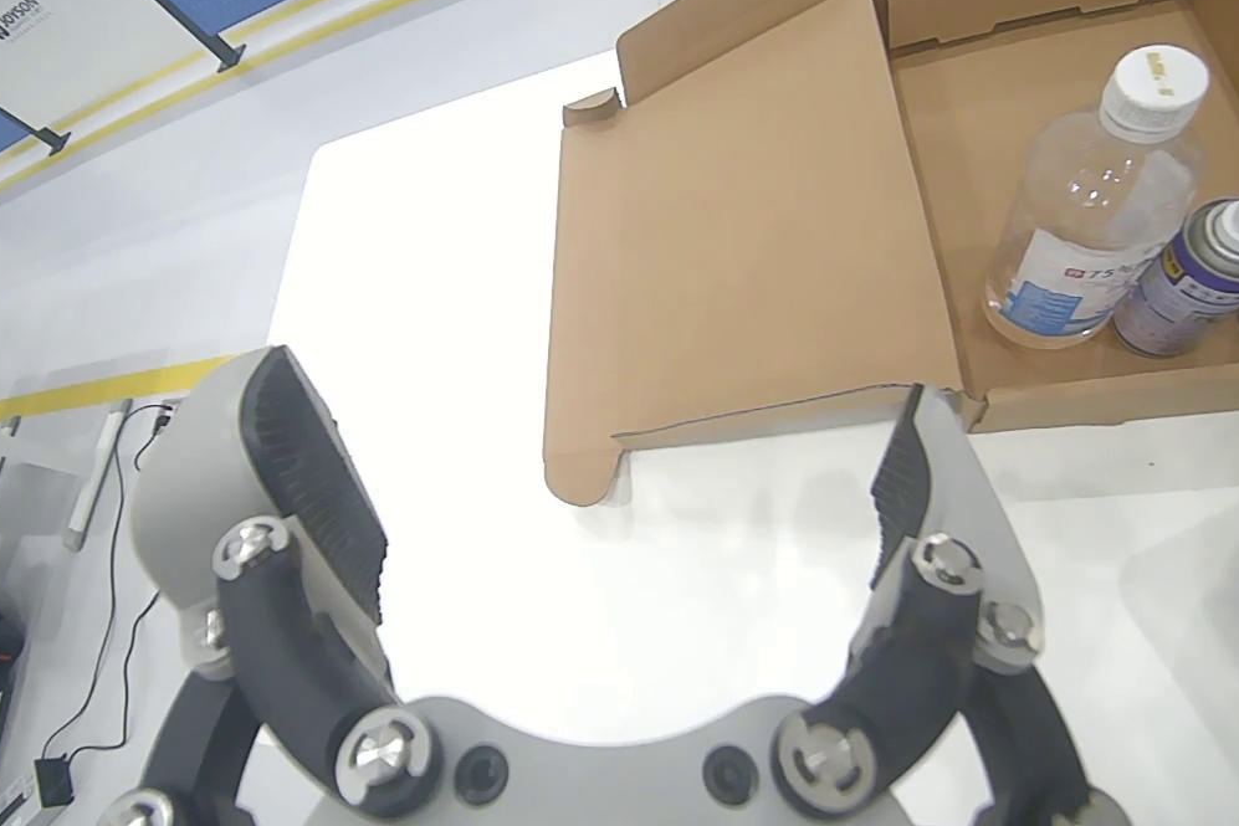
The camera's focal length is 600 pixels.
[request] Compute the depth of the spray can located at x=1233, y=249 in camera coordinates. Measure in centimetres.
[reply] That's 23.4 cm.
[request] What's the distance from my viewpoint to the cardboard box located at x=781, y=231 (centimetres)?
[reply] It's roughly 38.1 cm from the lens.
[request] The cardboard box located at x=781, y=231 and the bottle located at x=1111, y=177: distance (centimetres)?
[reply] Estimated: 18.0 cm.
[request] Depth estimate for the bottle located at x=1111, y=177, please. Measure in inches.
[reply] Maybe 8.8 in.
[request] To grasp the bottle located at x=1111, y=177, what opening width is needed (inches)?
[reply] Close to 2.4 in.
